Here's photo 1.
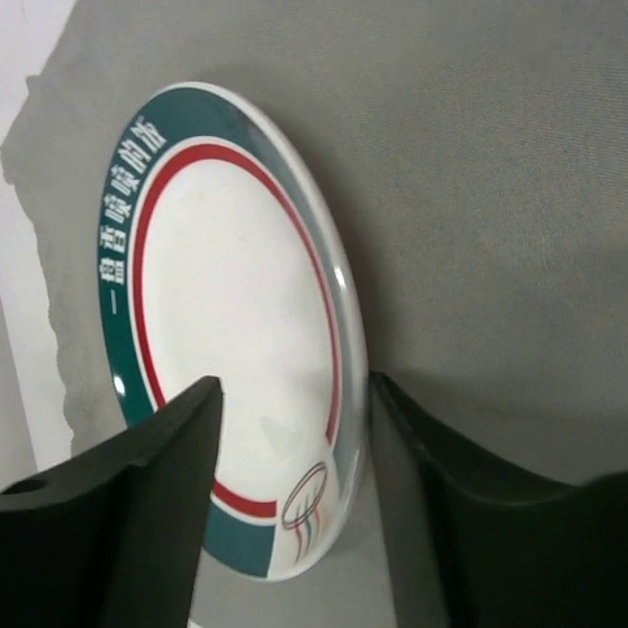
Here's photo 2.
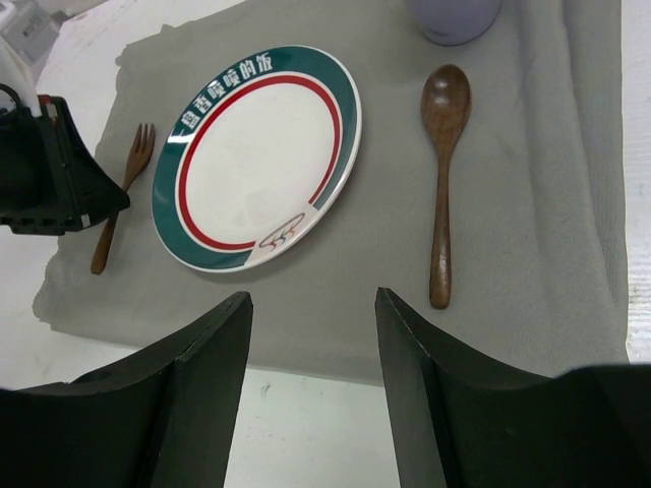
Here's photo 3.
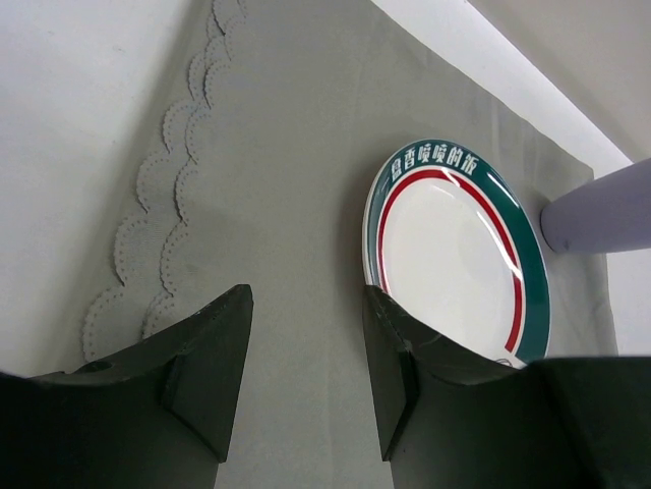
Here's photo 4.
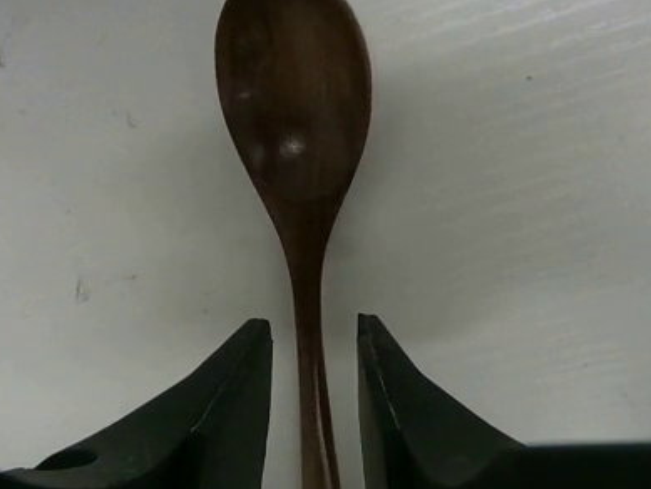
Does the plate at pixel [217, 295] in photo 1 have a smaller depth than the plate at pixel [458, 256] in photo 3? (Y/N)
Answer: Y
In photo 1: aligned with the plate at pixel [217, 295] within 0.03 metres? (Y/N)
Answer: N
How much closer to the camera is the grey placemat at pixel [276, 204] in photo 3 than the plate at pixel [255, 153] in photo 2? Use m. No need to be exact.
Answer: 0.11 metres
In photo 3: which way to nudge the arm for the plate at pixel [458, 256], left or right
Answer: right
